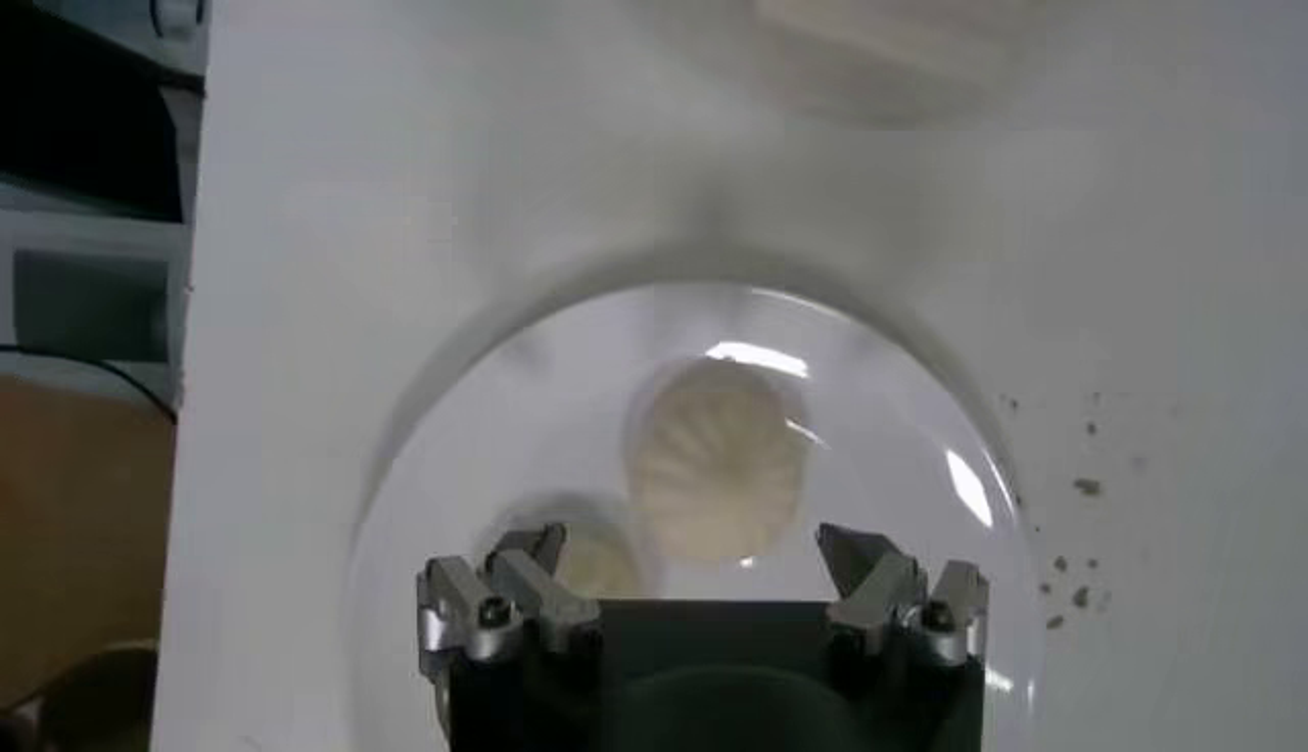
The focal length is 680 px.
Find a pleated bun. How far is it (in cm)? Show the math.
Pixel: (714, 460)
Edges: (689, 559), (744, 366)
Size in pixels = √((744 − 689)² + (559 − 366)²) = 201 px
Real size ≈ 9.2 cm
Depth = focal length × real size ÷ size in pixels = 680 × 9.2 ÷ 201 = 31.1 cm
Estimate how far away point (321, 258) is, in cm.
30.8
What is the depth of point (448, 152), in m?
0.313
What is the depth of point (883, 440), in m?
0.317
